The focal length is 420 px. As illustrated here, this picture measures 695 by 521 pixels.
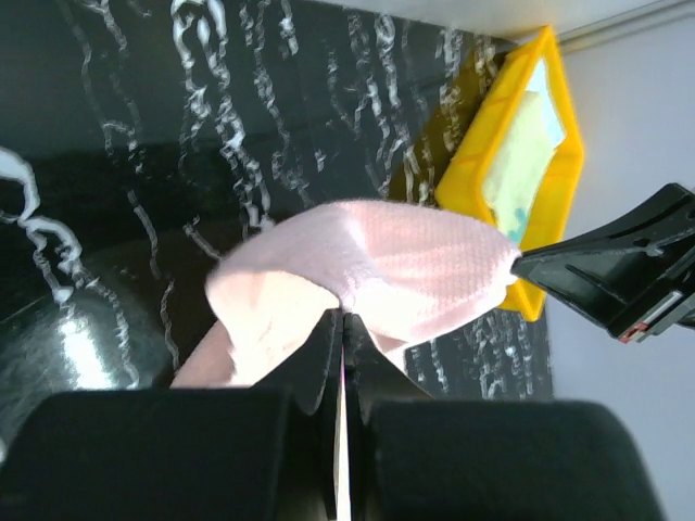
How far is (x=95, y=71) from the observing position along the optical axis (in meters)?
0.232

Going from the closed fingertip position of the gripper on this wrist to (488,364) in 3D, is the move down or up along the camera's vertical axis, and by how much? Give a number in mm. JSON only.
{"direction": "down", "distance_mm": 125}

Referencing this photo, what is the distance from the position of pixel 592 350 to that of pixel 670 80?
48.9cm

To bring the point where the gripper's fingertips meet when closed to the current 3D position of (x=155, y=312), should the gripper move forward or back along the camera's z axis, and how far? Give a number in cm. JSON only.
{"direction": "forward", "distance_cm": 10.9}

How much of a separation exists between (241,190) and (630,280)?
0.279 meters

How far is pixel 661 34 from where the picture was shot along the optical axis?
627mm

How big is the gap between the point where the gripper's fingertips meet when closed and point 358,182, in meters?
0.266

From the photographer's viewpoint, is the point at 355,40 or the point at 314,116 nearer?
the point at 314,116

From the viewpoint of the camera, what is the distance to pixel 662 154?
67.2 centimetres

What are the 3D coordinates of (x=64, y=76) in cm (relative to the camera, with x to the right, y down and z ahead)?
(-15.1, -10.0, 22.2)

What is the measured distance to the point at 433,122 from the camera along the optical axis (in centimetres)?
49.5

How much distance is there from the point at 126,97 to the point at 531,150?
541 millimetres

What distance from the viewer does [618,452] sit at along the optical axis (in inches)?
1.24

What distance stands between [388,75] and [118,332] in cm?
34.4

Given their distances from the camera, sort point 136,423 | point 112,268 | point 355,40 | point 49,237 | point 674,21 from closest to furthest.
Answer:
point 136,423 → point 49,237 → point 112,268 → point 355,40 → point 674,21

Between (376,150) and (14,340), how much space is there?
12.62 inches

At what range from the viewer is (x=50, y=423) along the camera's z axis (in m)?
0.032

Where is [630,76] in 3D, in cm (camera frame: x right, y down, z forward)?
(44.8, -30.0, 66.7)

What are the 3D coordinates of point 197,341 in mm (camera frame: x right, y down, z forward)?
(-100, 51, 279)

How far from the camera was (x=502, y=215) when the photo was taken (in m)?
0.535

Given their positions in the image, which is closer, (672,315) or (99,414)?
(99,414)

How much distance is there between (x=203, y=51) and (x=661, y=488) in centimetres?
106.9

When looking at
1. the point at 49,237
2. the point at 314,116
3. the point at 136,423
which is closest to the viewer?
the point at 136,423

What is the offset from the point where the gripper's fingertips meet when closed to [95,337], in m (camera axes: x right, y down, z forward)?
(-0.140, 0.021, 0.084)

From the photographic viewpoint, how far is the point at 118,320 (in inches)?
9.55

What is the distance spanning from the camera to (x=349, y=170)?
0.386 meters
